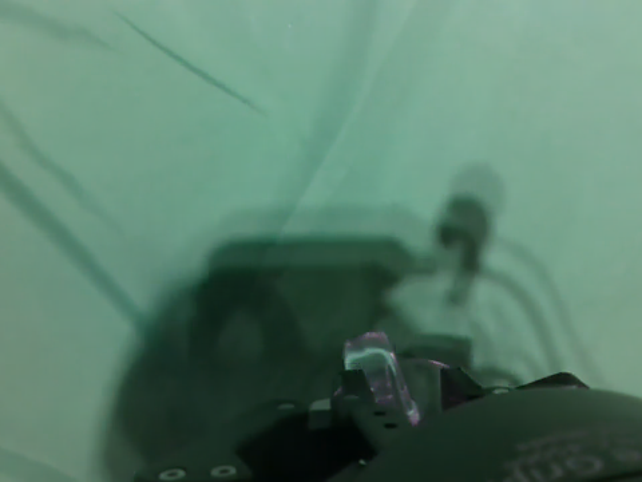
Along the viewing direction, how far away is the surface at (122, 400)? No need to be exact. Answer in a sentence.
Answer: The depth of the surface at (122, 400) is 0.31m.
Along the viewing direction, how far away is the surface at (46, 376)? No need to be exact. Answer in a sentence.
Answer: The depth of the surface at (46, 376) is 0.30m.
Along the viewing direction, how far away is the surface at (409, 67)? No need to be exact. Answer in a sentence.
Answer: The depth of the surface at (409, 67) is 0.29m.
Along the viewing direction, how far away is the surface at (385, 276)? No need to be exact. Answer in a sentence.
Answer: The depth of the surface at (385, 276) is 0.31m.
Along the viewing direction, how far away is the surface at (343, 141)? No need to be exact. Answer in a sentence.
Answer: The depth of the surface at (343, 141) is 0.30m.
Along the viewing direction, how far away is the surface at (240, 68)? No need to be exact. Answer in a sentence.
Answer: The depth of the surface at (240, 68) is 0.29m.
